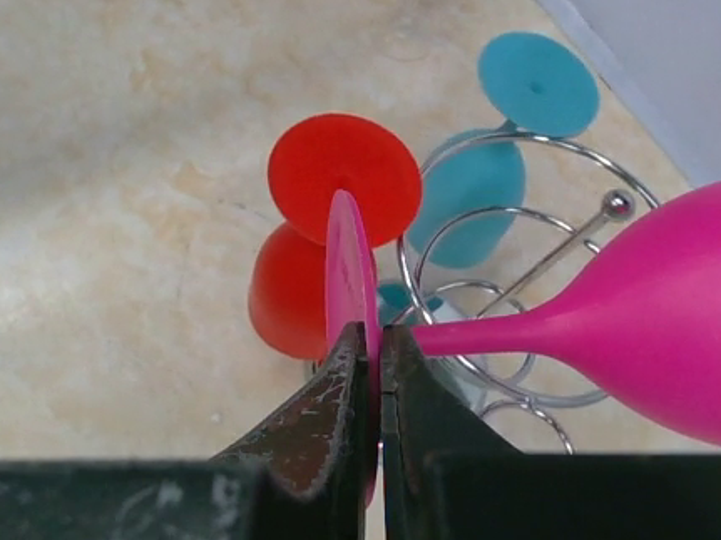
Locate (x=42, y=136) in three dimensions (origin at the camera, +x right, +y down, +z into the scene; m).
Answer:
(-0.263, -0.111, 0.550)

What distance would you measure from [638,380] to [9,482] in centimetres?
15.3

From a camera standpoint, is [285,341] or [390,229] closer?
[390,229]

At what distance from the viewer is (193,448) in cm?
48.1

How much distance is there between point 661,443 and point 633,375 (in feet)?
1.51

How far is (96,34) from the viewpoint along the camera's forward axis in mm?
599

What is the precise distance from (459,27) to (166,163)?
13.77 inches

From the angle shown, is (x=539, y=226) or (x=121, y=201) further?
(x=539, y=226)

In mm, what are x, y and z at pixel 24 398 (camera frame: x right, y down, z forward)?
(-234, 89, 471)

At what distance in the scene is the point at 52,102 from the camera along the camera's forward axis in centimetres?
56.4

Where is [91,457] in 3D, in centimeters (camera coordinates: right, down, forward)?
(-18.5, 12.9, 46.6)

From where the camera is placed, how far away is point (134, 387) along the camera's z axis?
49.0 cm

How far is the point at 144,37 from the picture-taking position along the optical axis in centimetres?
60.9

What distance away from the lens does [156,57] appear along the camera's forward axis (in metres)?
0.60

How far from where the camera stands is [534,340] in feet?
0.54

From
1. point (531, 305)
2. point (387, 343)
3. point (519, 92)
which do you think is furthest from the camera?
point (531, 305)

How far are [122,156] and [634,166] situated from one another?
1.653ft

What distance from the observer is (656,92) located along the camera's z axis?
70.1 centimetres

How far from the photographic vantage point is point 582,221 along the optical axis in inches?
24.80

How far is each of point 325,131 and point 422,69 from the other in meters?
0.38

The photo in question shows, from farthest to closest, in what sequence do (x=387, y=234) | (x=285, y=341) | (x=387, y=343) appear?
(x=285, y=341), (x=387, y=234), (x=387, y=343)

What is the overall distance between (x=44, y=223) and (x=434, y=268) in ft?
1.04

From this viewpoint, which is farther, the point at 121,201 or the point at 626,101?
the point at 626,101
